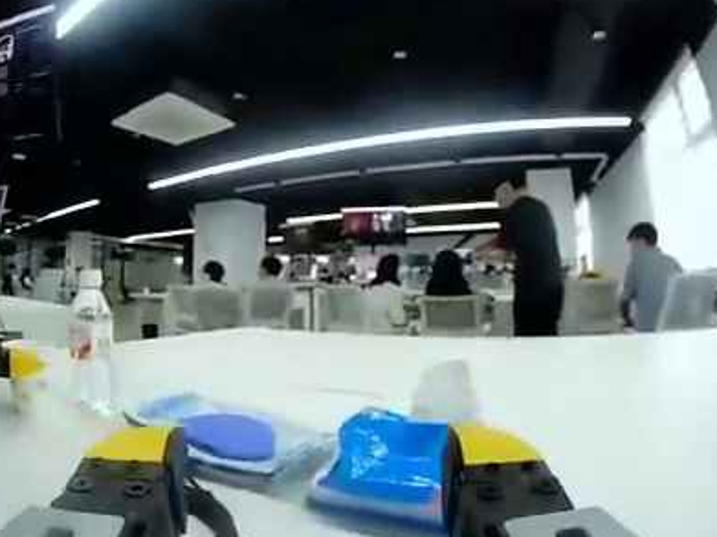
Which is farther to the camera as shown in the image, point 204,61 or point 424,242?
point 424,242

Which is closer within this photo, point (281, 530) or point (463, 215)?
point (281, 530)

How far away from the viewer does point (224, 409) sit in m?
0.406

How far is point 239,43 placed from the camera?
8.973ft

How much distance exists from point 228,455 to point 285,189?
16.560ft

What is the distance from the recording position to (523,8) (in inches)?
93.67

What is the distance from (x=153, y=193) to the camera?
4.816 meters

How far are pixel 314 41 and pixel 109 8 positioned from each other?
1722 mm

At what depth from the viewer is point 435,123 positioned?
427.6 centimetres

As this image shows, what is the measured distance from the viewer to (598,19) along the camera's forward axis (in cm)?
231.1

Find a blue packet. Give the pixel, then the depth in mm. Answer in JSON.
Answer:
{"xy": [391, 462], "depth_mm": 242}

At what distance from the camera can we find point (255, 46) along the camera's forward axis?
2.818 meters

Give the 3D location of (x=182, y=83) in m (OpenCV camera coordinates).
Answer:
(-1.552, -1.686, 2.966)

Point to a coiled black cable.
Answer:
[213, 521]

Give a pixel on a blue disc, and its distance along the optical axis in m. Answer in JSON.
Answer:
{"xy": [226, 438], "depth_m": 0.328}

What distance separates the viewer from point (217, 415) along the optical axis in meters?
0.379

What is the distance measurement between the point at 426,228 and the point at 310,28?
3.102 meters

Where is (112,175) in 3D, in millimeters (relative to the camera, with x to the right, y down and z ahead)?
(-3441, -1325, 4586)

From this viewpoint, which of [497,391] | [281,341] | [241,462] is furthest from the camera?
[281,341]

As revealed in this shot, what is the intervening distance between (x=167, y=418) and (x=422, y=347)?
0.734m
